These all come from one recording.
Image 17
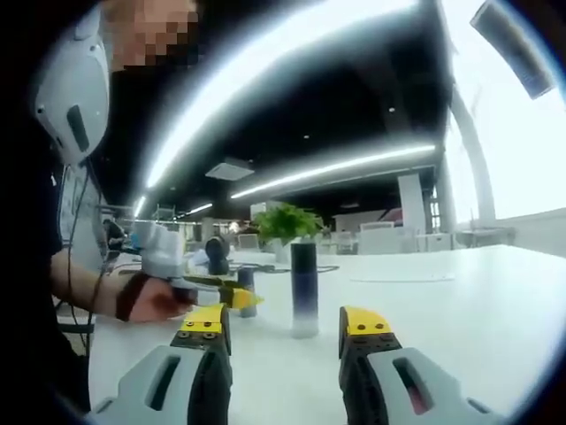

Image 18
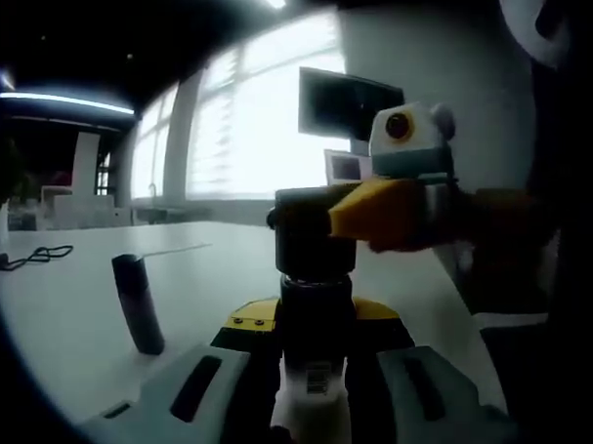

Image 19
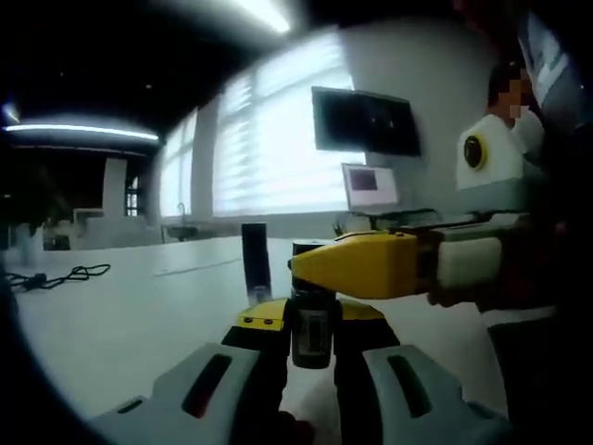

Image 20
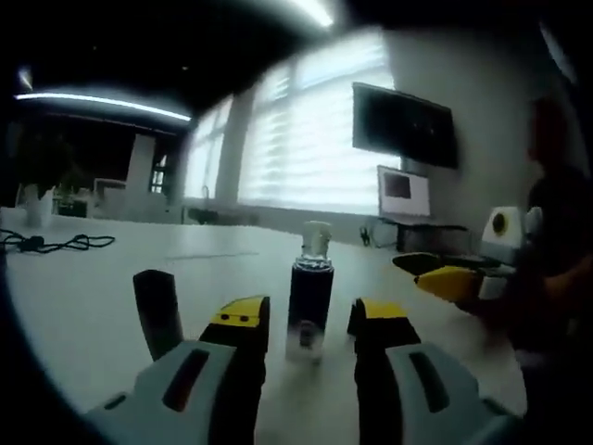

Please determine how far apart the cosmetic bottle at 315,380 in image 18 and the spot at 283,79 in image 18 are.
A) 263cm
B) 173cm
B
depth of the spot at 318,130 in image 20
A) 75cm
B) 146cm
B
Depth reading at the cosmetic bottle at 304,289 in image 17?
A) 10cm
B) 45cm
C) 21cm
C
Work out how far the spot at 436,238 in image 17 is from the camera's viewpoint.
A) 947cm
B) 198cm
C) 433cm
B
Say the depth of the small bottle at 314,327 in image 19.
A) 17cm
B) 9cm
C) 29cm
B
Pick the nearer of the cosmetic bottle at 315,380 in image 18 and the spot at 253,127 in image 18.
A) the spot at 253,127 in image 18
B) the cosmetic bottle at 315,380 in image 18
B
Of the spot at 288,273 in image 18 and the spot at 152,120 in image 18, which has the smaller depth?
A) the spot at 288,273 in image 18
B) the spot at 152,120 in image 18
A
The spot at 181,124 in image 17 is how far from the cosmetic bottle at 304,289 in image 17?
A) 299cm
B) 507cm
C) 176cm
A
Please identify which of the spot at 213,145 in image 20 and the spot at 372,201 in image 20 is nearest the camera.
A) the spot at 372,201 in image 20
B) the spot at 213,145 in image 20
A
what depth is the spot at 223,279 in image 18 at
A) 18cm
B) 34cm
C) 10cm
B
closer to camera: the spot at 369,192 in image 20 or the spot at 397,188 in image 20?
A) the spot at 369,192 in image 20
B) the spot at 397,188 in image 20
B
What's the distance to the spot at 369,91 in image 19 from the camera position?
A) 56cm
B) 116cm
B
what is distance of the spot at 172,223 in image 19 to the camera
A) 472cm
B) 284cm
B
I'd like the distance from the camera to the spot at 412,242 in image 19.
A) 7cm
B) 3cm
A
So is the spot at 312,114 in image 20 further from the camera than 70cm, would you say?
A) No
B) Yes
B
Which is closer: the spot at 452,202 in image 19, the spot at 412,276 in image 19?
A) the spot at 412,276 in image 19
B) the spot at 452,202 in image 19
A
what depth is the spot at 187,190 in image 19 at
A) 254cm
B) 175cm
A
